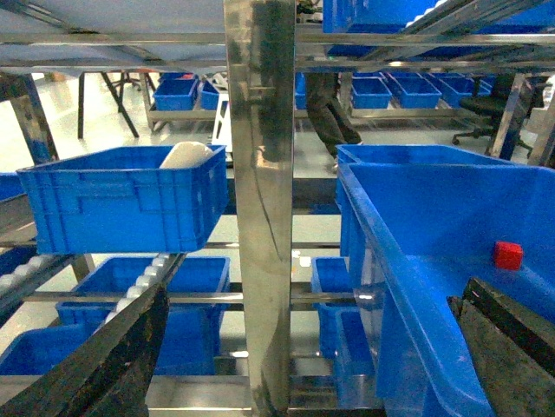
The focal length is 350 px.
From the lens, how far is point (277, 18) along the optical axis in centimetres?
18.8

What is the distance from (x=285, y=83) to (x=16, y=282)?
2.058 ft

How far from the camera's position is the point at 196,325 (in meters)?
0.883

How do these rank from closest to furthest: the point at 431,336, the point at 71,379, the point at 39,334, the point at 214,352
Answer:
1. the point at 71,379
2. the point at 431,336
3. the point at 39,334
4. the point at 214,352

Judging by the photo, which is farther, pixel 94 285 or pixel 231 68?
pixel 94 285

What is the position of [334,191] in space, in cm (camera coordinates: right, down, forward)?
(14.4, -7.7, 106.8)

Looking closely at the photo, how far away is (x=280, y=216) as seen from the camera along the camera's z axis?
24.1 cm

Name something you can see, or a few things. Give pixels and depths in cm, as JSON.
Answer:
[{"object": "cube", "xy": [507, 254], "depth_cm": 59.6}, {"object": "smaller ribbed blue crate", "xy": [122, 205], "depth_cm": 63.3}]

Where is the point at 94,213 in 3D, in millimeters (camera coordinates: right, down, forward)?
(-349, -7, 638)

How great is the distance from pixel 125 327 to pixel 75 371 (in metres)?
0.013

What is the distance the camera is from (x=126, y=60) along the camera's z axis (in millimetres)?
605

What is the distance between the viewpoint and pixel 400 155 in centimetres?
101.8

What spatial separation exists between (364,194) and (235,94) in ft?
0.883

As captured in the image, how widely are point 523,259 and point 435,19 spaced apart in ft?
1.445

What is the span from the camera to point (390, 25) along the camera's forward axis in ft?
1.822

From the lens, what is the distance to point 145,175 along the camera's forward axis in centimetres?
61.5

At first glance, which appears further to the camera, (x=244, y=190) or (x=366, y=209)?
(x=366, y=209)

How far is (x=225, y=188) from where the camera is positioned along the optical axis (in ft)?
3.290
